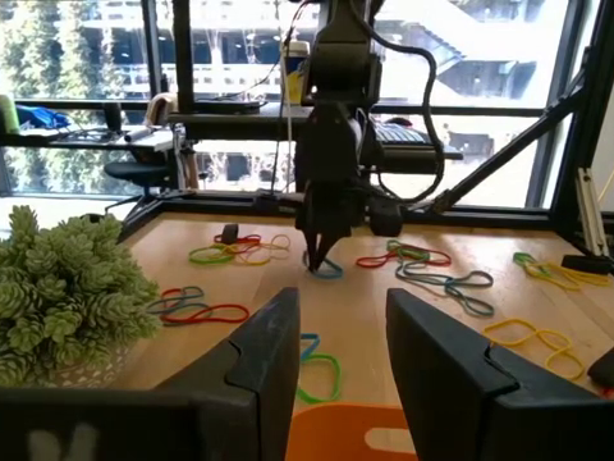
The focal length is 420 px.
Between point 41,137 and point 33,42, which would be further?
point 33,42

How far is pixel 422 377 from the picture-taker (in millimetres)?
83

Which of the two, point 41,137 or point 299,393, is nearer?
point 299,393

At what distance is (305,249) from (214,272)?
14.9 cm

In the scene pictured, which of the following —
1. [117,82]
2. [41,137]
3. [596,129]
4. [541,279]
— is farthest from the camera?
[117,82]

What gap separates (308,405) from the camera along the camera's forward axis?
328 millimetres

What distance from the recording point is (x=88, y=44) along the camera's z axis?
2751mm

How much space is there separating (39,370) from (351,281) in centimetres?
36.3

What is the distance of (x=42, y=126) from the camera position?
2191mm

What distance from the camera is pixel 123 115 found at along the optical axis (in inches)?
87.62

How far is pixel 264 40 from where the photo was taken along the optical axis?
2614 millimetres

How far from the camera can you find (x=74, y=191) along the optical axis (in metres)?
3.391

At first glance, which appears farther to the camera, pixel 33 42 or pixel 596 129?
pixel 33 42

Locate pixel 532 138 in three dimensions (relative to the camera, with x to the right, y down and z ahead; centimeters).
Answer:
(37.5, -15.2, 69.9)

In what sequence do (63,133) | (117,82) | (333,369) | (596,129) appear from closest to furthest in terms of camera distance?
(333,369), (596,129), (63,133), (117,82)

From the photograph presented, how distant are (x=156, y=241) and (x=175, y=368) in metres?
0.323

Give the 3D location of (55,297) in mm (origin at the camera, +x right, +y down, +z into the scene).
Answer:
(-165, 44, 265)

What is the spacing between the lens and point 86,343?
27.4cm

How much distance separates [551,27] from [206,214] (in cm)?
277.7

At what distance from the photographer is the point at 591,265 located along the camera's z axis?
582 mm

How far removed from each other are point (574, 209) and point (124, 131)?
202.5 centimetres

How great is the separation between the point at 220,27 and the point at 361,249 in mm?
2432

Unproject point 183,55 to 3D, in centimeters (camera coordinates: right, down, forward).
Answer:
(-32.1, -45.4, 106.7)
